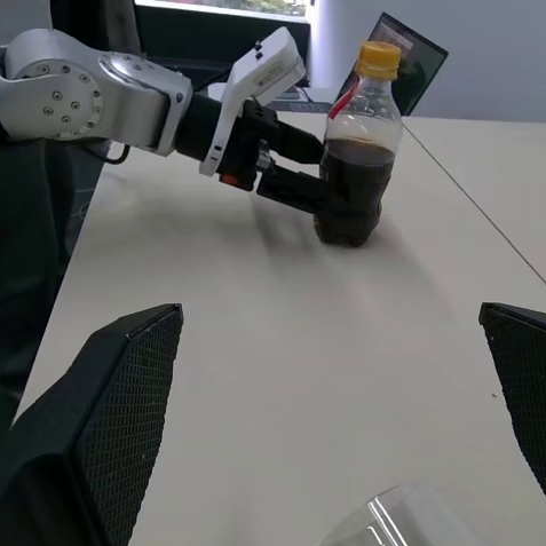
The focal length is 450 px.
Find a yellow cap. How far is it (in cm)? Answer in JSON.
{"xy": [379, 57], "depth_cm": 31.4}
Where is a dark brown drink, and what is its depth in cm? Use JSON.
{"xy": [356, 166], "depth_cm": 34.2}
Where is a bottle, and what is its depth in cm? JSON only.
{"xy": [364, 131], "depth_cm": 32.8}
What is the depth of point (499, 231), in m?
0.430
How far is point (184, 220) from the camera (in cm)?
39.0
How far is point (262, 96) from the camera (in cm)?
33.7
